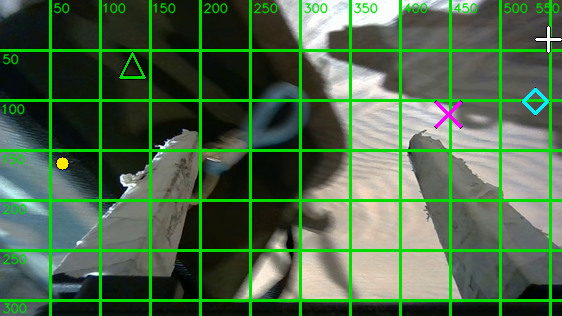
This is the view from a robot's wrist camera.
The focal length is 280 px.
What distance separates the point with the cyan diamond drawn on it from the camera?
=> ~17.1 centimetres
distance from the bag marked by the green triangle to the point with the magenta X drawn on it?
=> ~20.3 centimetres
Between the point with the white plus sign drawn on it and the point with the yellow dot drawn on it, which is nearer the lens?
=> The point with the yellow dot drawn on it
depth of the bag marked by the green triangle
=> ~14.7 centimetres
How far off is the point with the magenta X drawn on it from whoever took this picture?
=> ~19.8 centimetres
